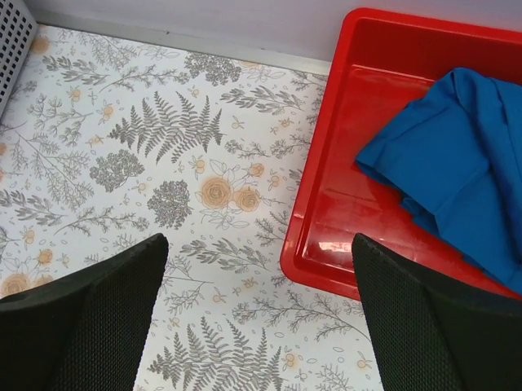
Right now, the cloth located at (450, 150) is 0.28 m from the gripper tips.
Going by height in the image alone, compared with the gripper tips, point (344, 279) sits lower.
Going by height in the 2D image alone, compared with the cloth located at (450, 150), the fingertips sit lower.
